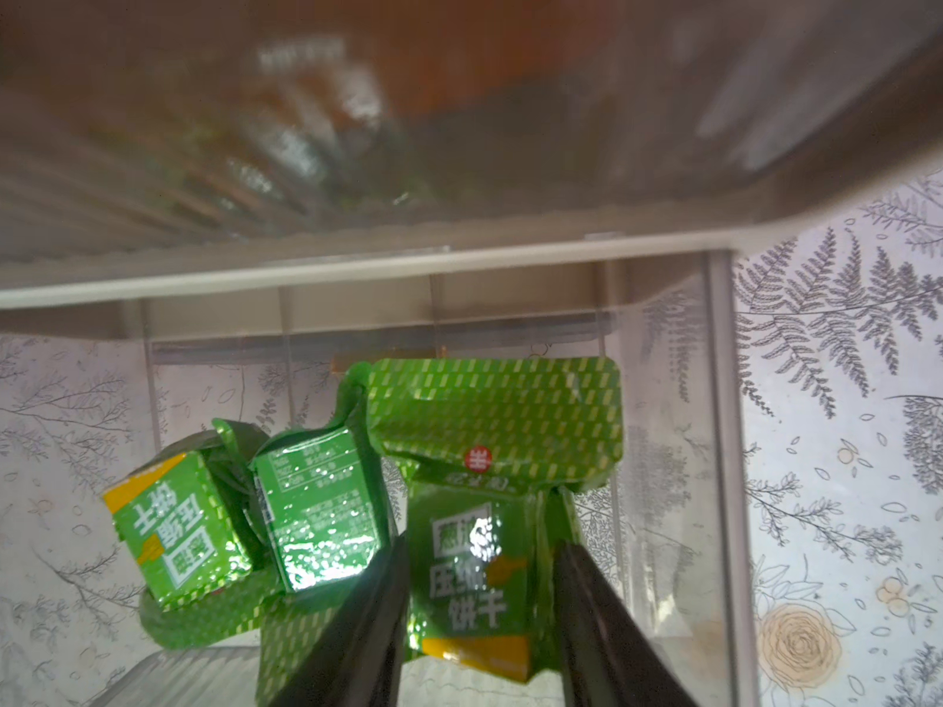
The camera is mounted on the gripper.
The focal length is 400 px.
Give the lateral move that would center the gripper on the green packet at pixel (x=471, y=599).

Left 0.2 centimetres

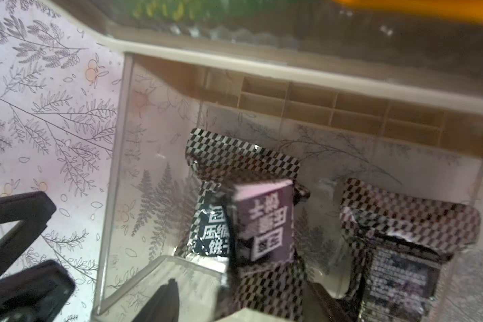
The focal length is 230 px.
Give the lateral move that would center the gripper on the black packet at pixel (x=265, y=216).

Right 1.2 centimetres

